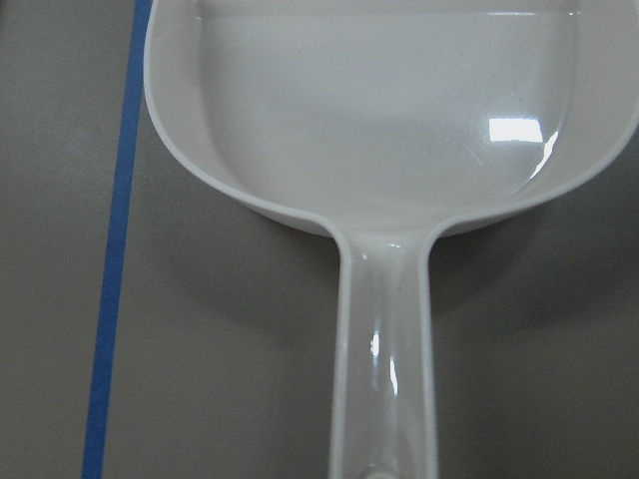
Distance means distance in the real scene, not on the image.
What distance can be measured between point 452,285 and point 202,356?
0.409 feet

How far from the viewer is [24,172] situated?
10.04 inches

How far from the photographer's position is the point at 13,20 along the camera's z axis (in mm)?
279

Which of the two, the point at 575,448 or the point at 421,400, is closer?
the point at 421,400

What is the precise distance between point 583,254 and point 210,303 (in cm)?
18.0

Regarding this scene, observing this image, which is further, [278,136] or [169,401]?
[278,136]

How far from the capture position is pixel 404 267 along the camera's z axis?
0.165 meters

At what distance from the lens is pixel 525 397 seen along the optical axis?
207 millimetres

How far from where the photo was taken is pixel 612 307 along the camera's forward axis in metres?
0.212

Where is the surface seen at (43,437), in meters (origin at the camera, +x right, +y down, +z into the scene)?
(-0.133, 0.094, 0.222)

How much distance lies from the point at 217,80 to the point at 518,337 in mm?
203

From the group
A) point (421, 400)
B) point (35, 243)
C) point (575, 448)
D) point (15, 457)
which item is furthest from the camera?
point (35, 243)

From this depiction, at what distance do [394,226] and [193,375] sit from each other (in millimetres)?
120

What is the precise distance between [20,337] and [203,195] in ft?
0.383

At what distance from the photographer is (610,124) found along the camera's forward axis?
0.626ft

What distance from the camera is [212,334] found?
22.6 centimetres

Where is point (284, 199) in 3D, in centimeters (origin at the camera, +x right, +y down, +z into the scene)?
(-1.8, -2.2, 23.6)

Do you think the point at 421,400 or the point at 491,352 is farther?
the point at 491,352

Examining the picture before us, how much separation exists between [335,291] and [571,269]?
111 mm

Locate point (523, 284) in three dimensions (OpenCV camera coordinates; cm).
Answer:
(9.5, 2.0, 21.8)

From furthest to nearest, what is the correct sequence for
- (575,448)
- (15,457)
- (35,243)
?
(35,243) > (15,457) > (575,448)

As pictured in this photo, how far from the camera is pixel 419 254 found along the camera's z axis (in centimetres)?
16.0

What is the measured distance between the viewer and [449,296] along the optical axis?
22.0cm
